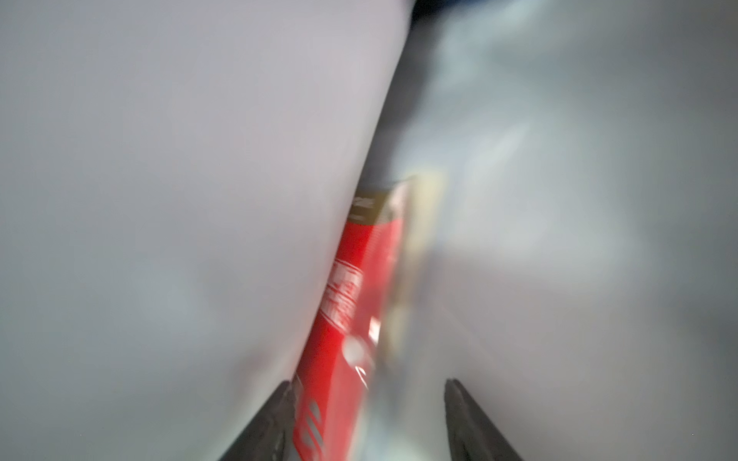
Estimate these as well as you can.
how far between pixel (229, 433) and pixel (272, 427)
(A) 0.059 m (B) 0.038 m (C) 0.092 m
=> C
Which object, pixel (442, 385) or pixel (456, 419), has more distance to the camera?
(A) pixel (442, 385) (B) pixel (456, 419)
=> A
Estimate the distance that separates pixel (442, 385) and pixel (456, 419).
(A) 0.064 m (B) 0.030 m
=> A
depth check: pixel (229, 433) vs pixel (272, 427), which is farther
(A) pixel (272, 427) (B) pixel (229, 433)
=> B
